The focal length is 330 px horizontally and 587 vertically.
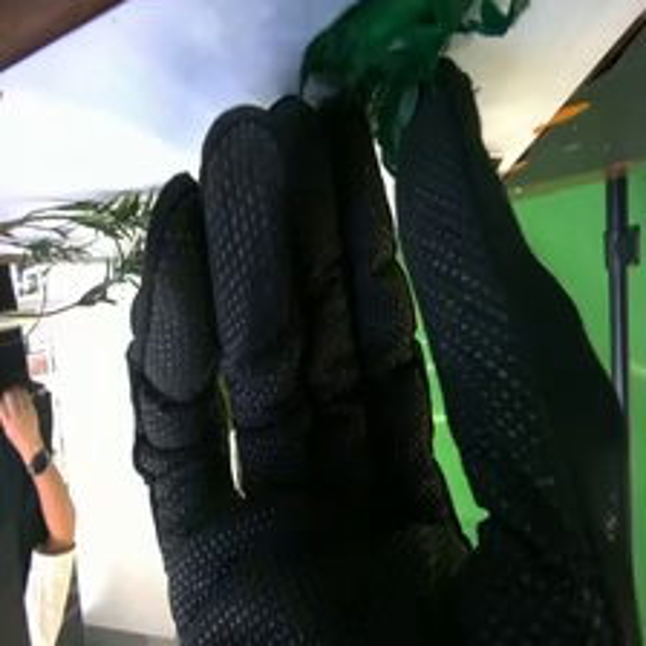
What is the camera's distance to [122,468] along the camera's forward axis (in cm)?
289.9

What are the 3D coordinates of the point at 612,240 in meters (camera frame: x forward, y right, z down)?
(0.436, 0.387, -0.061)

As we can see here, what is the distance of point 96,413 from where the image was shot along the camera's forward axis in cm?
295.4

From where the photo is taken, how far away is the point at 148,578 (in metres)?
2.887

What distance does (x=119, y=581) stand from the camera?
299.4 centimetres

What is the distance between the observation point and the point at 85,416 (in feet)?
9.837

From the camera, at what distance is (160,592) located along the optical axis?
2.858 metres

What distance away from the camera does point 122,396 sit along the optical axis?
2.848 meters

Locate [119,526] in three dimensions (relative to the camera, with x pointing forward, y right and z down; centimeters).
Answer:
(295.3, -188.8, 105.8)

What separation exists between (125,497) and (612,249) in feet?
11.292

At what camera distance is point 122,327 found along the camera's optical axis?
2.798 meters

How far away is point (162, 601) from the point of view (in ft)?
9.358

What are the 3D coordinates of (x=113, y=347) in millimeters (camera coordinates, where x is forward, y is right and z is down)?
(2841, -1864, 132)
